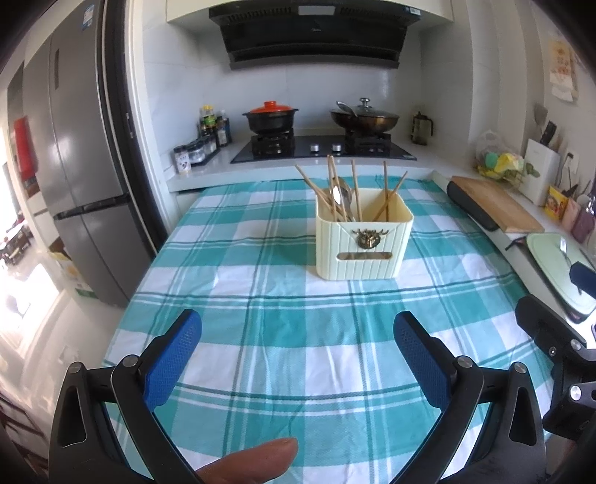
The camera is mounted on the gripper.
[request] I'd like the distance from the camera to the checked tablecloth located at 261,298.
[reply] 38.7 cm.
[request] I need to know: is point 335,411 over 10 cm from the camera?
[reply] Yes.
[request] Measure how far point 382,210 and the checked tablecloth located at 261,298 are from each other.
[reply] 27.4 cm.
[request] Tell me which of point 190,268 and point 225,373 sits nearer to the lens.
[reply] Point 225,373.
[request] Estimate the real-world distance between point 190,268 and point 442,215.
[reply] 67.2 cm.
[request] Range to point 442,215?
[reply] 56.6 cm.
